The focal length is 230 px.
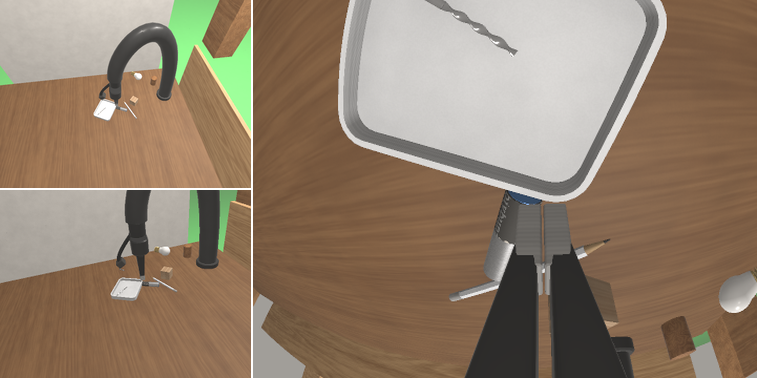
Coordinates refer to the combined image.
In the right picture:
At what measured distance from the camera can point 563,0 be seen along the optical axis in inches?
2.56

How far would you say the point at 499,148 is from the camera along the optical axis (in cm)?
10.4

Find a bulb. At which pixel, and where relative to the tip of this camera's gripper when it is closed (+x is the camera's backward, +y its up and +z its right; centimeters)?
(744,287), offset (-3.4, -9.0, 22.4)

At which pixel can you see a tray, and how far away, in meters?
(495, 95), 0.091 meters

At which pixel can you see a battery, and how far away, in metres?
(505,233), 0.114 metres

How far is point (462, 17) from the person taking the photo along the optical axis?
71 millimetres

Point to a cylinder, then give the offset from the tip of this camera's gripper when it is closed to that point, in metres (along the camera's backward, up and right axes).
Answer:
(677, 338), offset (-0.093, -0.176, 0.190)

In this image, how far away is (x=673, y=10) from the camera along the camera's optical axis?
58mm

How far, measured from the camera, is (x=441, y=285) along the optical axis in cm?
18.4

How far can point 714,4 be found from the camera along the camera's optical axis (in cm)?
4.9

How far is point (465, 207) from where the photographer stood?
0.428 feet

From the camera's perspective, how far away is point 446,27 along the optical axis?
0.076 m

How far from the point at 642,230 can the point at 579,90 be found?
0.320 ft

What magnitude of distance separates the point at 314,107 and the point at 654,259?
25.2 centimetres

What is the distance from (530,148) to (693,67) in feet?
0.287

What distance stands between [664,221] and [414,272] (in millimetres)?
192

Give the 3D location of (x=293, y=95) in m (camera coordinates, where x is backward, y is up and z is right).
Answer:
(-0.098, 0.058, -0.138)

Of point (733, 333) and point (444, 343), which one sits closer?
point (444, 343)

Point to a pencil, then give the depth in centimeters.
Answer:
(494, 285), 16.4 centimeters

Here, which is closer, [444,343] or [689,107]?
[689,107]

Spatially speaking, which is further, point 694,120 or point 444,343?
point 444,343

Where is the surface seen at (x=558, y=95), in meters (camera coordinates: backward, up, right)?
(-0.088, 0.038, 0.021)
